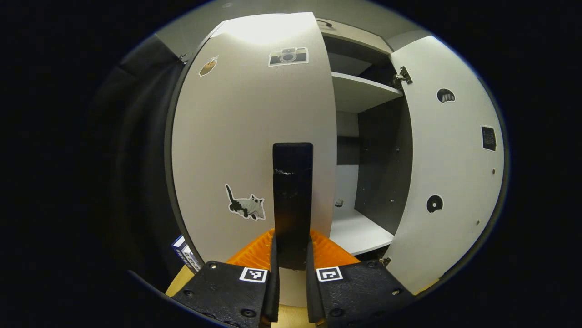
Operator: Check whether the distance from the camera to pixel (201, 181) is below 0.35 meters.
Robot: yes
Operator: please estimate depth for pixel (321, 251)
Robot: ~9.3 centimeters
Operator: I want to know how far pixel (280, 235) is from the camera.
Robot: ~10.9 centimeters
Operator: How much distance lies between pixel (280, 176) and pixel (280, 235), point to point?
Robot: ~5.8 centimeters
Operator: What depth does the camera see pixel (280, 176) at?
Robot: ~10.4 centimeters
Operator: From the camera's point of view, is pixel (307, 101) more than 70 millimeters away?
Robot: yes
